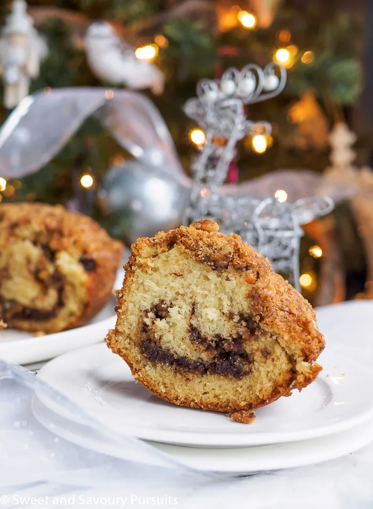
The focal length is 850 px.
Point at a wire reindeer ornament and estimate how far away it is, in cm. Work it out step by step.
Position in the image: (219, 156)
Opposite edges: (219, 80), (297, 288)
Apparent span = sqrt((297 - 219)^2 + (288 - 80)^2) = 222 px
Real span ≈ 15.0 cm
Depth = focal length * real span / apparent span = 850 * 15.0 / 222 = 57.4 cm
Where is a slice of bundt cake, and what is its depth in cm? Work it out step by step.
Position in the image: (212, 321)
Opposite edges: (126, 273), (314, 378)
Apparent span = sqrt((314 - 126)^2 + (378 - 273)^2) = 215 px
Real span ≈ 10.4 cm
Depth = focal length * real span / apparent span = 850 * 10.4 / 215 = 41.1 cm
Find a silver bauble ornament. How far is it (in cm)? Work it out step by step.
Position in the image: (139, 201)
Opposite edges: (98, 197), (185, 204)
Apparent span = sqrt((185 - 98)^2 + (204 - 197)^2) = 87 px
Real span ≈ 6.9 cm
Depth = focal length * real span / apparent span = 850 * 6.9 / 87 = 67.4 cm
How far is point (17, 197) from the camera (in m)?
0.682
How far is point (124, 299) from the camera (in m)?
0.421
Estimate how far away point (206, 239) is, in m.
0.413
